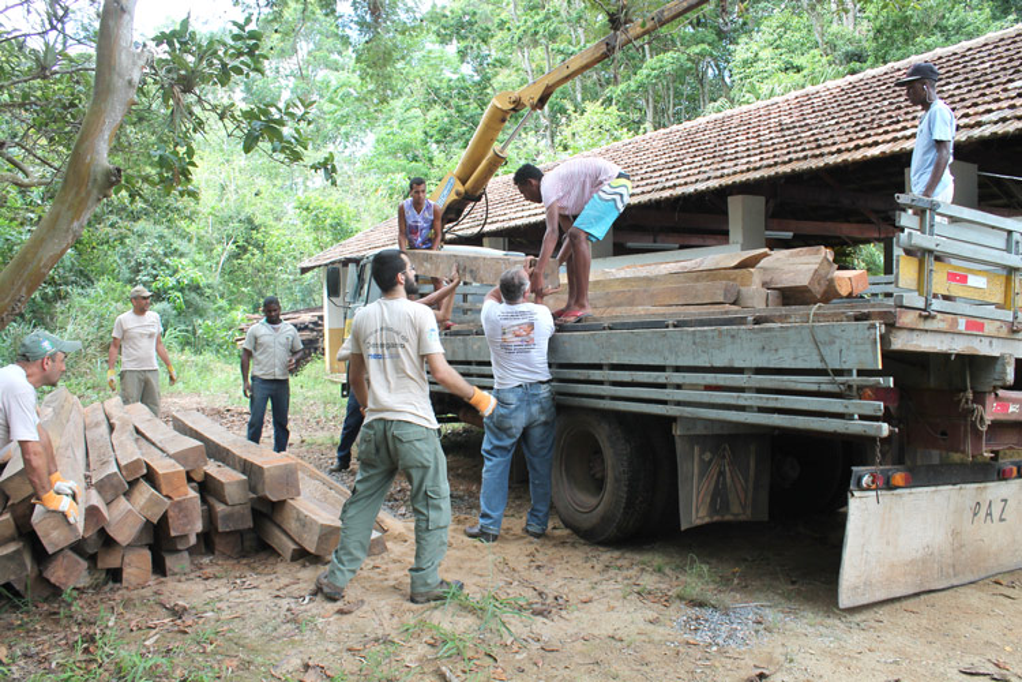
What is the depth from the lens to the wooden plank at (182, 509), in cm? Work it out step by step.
Edges: (189, 488), (189, 534)
True size across the line of sight ≈ 25.9 cm
Apparent size = 534 - 488 = 46 px
Focal length ≈ 750 px
Distance from the camera = focal length × true size / apparent size = 750 × 25.9 / 46 = 422.3 cm
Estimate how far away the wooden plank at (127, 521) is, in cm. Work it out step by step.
Edges: (107, 505), (137, 537)
True size across the line of sight ≈ 23.3 cm
Apparent size = √((137 - 107)² + (537 - 505)²) = 44 px
Distance from the camera = focal length × true size / apparent size = 750 × 23.3 / 44 = 397.2 cm
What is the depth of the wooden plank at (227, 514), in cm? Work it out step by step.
Edges: (209, 513), (252, 513)
True size across the line of sight ≈ 26.0 cm
Apparent size = 252 - 209 = 43 px
Distance from the camera = focal length × true size / apparent size = 750 × 26.0 / 43 = 453.5 cm
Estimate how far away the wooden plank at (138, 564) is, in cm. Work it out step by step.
Edges: (136, 546), (136, 588)
True size across the line of sight ≈ 23.0 cm
Apparent size = 588 - 546 = 42 px
Distance from the camera = focal length × true size / apparent size = 750 × 23.0 / 42 = 410.7 cm
